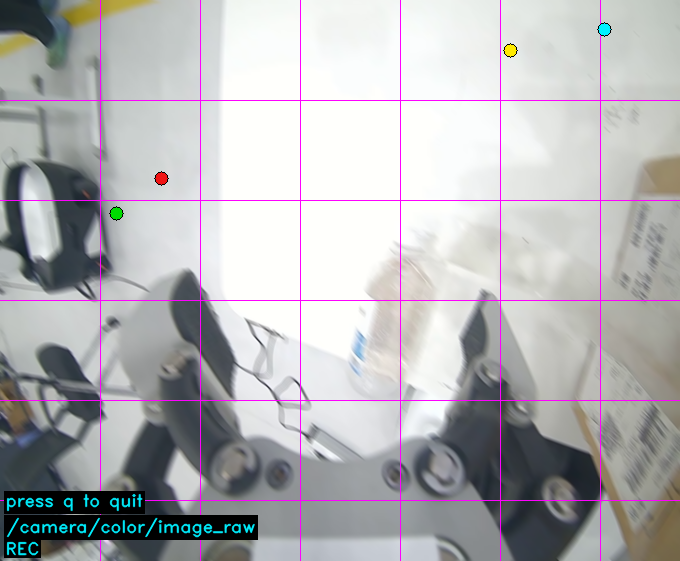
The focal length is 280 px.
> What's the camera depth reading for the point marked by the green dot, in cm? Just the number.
143.5
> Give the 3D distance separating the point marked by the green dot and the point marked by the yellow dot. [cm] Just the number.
182.9
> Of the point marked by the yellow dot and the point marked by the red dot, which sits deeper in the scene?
point marked by the red dot
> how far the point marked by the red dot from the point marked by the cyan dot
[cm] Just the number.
150.7
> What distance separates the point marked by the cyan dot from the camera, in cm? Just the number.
18.2
